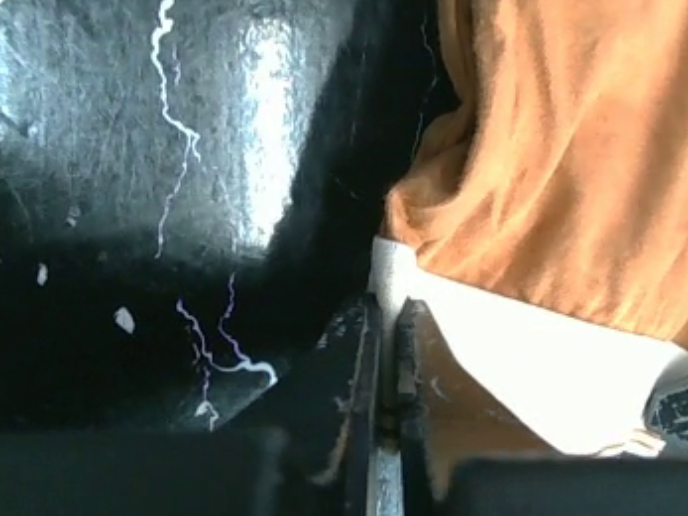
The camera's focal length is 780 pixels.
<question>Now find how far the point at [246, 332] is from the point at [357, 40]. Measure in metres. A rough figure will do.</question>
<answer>Approximately 0.06 metres.</answer>
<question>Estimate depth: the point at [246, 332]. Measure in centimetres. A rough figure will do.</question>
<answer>14 centimetres, roughly.</answer>
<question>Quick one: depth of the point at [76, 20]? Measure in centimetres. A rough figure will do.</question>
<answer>Roughly 11 centimetres.</answer>
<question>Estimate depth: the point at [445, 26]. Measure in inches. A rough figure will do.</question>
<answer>Depth: 6 inches.</answer>
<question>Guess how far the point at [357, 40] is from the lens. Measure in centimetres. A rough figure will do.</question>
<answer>14 centimetres or so.</answer>
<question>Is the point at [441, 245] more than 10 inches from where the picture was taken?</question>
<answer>No</answer>
